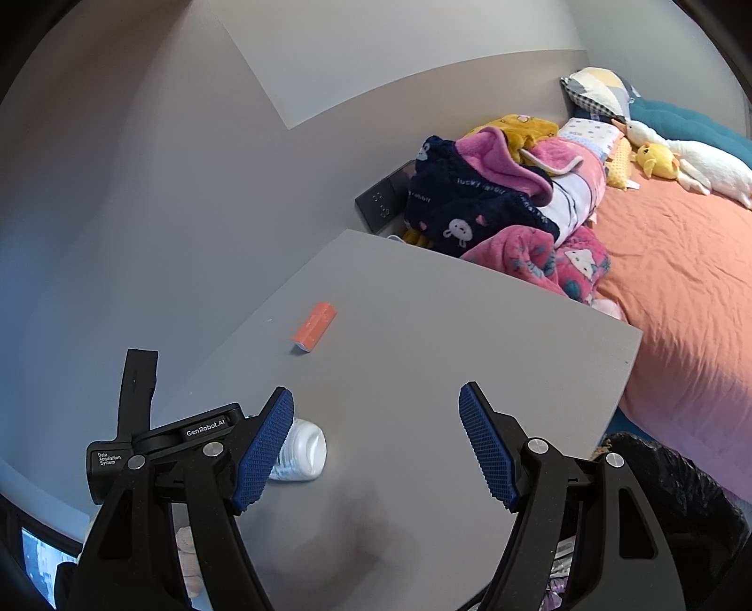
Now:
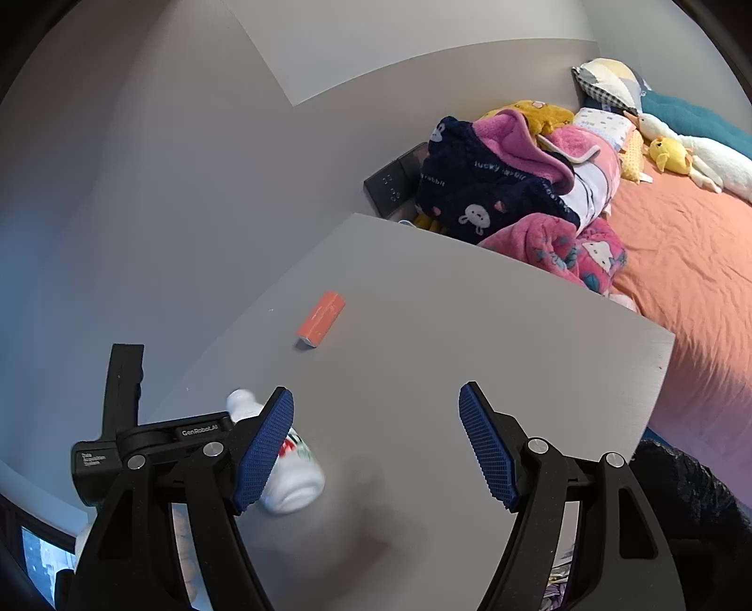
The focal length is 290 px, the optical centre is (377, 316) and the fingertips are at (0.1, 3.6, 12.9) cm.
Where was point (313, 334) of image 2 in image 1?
[307, 340]
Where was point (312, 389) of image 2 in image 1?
[309, 393]
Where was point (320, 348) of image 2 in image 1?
[313, 354]
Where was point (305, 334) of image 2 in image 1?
[300, 340]
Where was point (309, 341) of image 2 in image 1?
[303, 346]
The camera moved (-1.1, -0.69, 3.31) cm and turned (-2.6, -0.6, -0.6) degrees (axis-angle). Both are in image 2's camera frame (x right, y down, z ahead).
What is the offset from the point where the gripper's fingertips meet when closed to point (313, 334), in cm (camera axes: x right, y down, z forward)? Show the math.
In image 1: (307, 340)
Lens distortion: small
Without the rotation = (307, 340) rotated by (2.6, 0.6, 0.6) degrees = (310, 326)
Parallax in y = 326 - 334 = -8 px, too small to triangulate
Estimated depth ≈ 30.9 cm
Right of the camera = (x - centre x) × depth / focal length = (313 - 377) × 30.9 / 290 = -6.8 cm
Down from the camera = (y - centre y) × depth / focal length = (334 - 316) × 30.9 / 290 = 1.9 cm
From the fingertips = (right, down, depth) - fingertips = (-6.8, 1.9, 30.9) - (0.1, 3.6, 12.9) = (-6.9, -1.7, 18.0) cm
Between the fingers? no
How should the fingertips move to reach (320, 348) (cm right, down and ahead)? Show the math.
In image 1: (313, 354)
Lens distortion: small
Without the rotation = (313, 354) rotated by (2.6, 0.6, 0.6) degrees = (316, 340)
Parallax in y = 340 - 348 = -8 px, too small to triangulate
Estimated depth ≈ 31.1 cm
Right of the camera ≈ -6.2 cm
Down from the camera ≈ 3.6 cm
From the fingertips = (right, down, depth) - fingertips = (-6.2, 3.6, 31.1) - (0.1, 3.6, 12.9) = (-6.3, 0.0, 18.2) cm
Between the fingers? no
